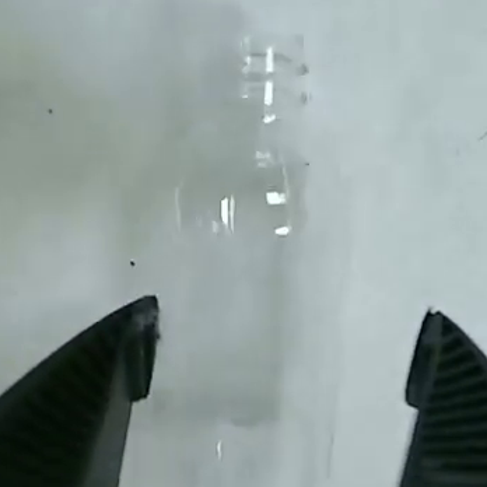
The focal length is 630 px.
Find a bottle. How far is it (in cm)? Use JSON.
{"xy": [248, 449], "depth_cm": 18.4}
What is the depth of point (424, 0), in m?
0.138
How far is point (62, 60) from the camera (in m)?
0.144
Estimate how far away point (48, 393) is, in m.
0.106
